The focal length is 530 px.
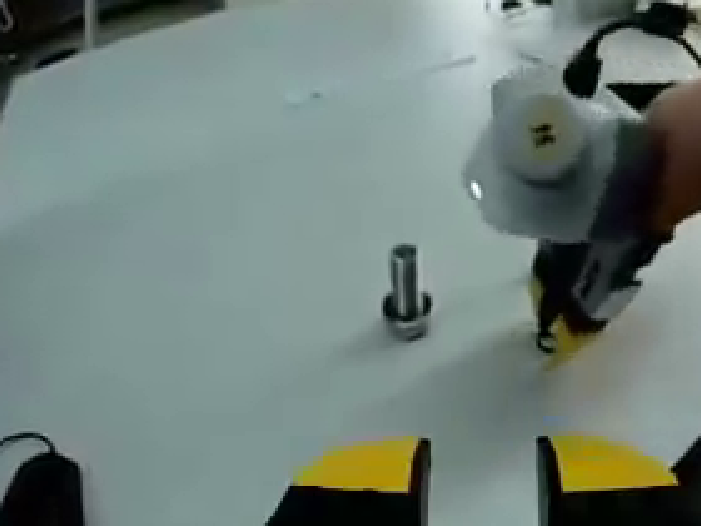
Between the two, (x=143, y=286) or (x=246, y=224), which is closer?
(x=143, y=286)

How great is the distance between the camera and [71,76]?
896mm

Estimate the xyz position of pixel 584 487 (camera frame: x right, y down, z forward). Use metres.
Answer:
(0.041, 0.043, 0.086)

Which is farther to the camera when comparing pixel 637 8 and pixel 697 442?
pixel 637 8

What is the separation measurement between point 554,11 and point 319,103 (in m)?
0.612

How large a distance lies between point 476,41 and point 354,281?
58.7cm

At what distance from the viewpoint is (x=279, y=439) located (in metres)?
0.327

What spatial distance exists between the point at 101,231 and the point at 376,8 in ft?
2.472

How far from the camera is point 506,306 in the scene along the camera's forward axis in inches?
15.19

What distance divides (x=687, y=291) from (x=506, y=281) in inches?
5.96

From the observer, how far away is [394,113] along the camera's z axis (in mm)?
631

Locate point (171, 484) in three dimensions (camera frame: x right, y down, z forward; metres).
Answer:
(-0.120, 0.141, 0.307)

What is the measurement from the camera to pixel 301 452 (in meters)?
0.319

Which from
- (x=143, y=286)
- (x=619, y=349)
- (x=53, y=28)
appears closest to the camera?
(x=619, y=349)

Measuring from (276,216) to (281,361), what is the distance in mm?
170

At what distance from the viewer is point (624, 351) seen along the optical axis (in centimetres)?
33.8

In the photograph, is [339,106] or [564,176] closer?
[564,176]

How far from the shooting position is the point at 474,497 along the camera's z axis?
281mm

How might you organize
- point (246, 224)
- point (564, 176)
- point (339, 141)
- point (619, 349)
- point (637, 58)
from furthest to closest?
point (637, 58)
point (339, 141)
point (246, 224)
point (619, 349)
point (564, 176)

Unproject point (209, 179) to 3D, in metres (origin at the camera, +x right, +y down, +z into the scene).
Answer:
(-0.157, -0.087, 0.561)

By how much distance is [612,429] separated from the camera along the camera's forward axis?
0.968ft

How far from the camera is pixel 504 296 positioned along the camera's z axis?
1.288 ft

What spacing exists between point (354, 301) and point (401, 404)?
9.9cm
